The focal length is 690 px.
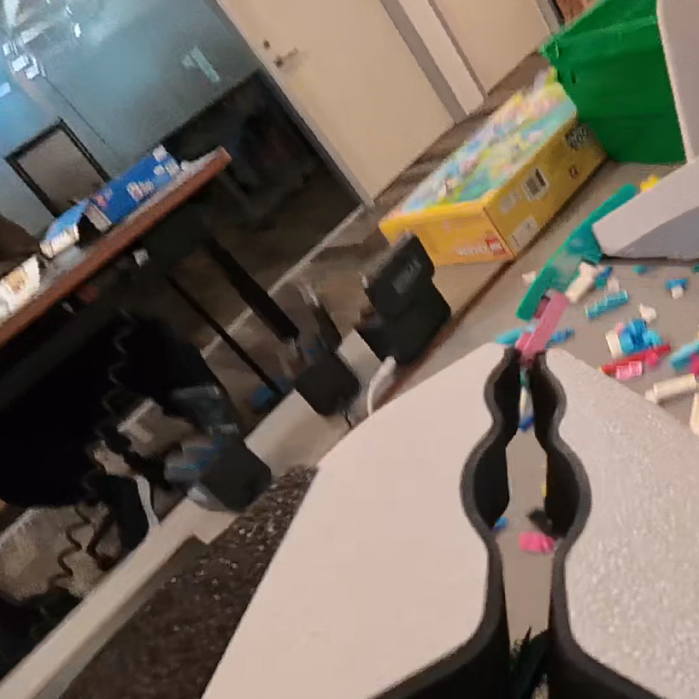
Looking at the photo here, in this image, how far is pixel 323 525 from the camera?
0.09 m

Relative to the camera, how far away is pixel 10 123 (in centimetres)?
376.3

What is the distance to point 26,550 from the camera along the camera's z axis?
129.75 inches

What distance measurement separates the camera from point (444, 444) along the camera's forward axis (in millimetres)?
99

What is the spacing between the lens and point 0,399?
1660 mm

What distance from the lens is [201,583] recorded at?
0.271ft

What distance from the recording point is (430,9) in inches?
180.40

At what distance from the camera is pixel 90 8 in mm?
3884
